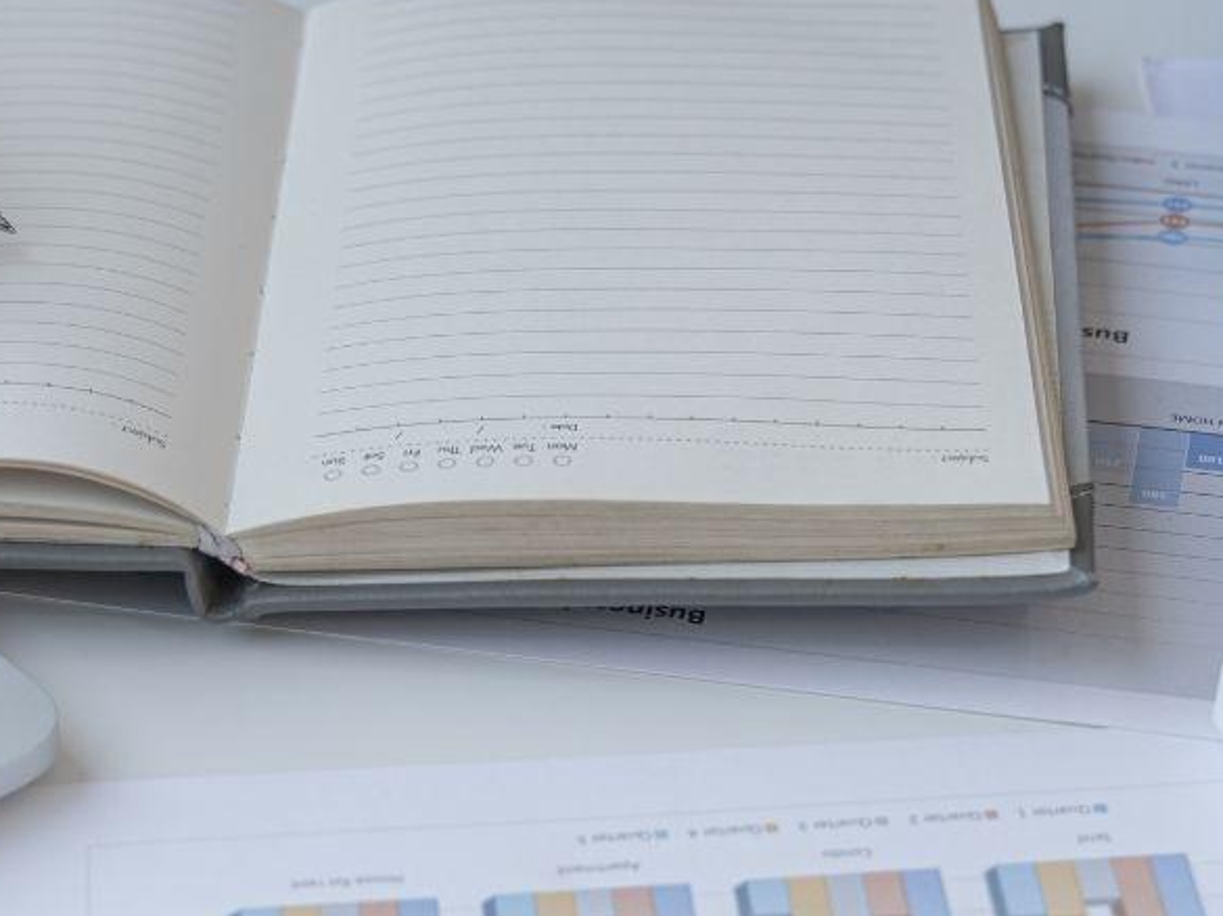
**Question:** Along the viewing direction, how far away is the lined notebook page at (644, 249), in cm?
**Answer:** 60 centimeters.

